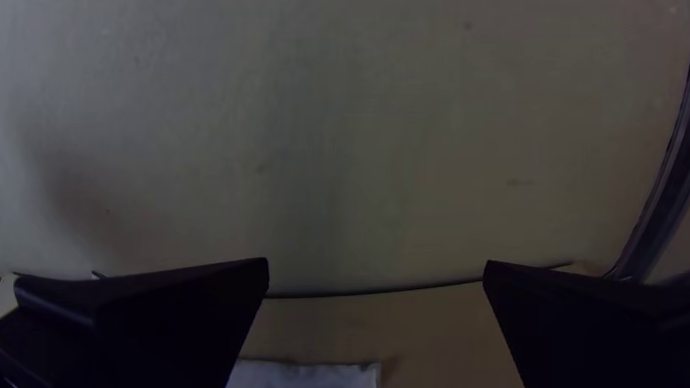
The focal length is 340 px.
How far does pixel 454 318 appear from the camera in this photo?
368 mm

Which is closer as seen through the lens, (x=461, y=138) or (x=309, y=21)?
(x=309, y=21)

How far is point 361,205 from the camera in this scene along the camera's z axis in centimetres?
35.4

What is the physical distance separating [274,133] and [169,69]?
120 mm

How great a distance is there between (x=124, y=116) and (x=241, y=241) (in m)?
0.200

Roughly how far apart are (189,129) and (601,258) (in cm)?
56.9

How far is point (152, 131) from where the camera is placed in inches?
12.21

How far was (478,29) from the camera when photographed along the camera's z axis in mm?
238

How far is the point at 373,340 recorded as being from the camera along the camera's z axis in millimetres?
365

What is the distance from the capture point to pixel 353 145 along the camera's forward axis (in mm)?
311

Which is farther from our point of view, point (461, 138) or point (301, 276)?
point (301, 276)

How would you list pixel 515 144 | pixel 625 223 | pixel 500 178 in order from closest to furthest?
1. pixel 515 144
2. pixel 500 178
3. pixel 625 223

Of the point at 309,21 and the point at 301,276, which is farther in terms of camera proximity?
the point at 301,276

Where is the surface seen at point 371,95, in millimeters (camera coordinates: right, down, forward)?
(22, -83, 281)

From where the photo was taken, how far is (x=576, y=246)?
0.387m

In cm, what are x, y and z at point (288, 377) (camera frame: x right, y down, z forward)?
(-6.6, 20.3, 33.9)

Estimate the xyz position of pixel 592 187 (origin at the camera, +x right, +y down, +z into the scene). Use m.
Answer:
(0.289, -0.006, 0.326)

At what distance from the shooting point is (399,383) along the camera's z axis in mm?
318

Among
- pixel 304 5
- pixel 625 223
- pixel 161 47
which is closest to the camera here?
pixel 304 5

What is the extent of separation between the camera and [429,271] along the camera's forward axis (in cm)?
41.3

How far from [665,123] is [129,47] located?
0.584m

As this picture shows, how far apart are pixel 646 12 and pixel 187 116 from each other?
45.9cm

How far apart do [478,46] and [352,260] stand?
10.81 inches
